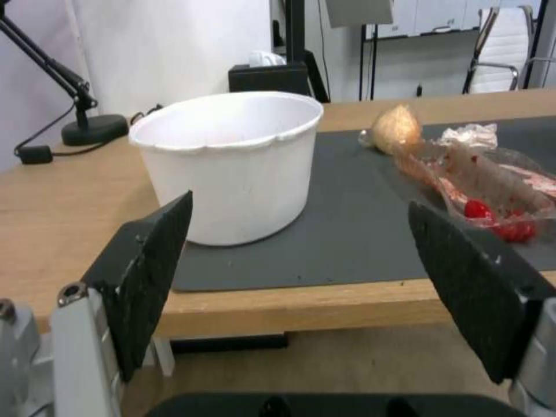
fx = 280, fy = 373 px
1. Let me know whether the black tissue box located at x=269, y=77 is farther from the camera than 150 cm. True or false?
false
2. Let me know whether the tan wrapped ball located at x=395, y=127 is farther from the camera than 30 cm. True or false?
true
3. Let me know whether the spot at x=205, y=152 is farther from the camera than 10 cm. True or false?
true
